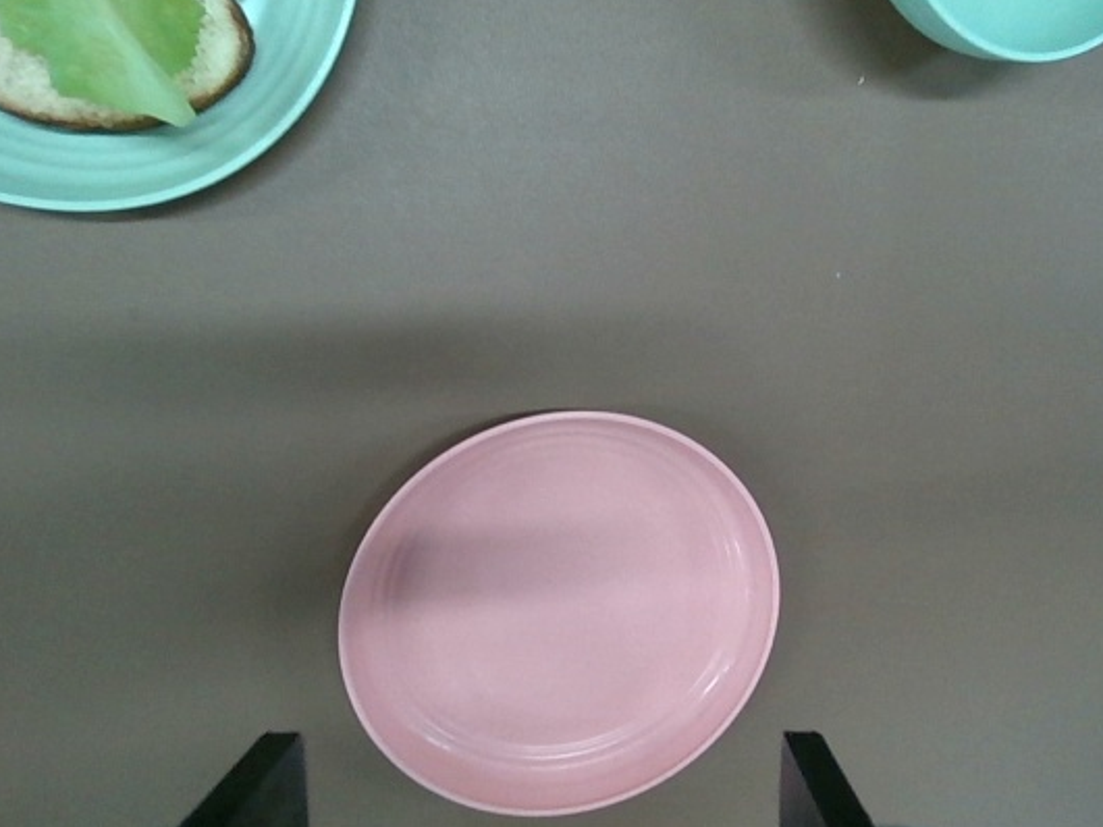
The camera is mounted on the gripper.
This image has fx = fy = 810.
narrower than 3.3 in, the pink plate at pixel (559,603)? Nope
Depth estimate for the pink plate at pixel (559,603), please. The pink plate at pixel (559,603) sits about 14.9 in away.
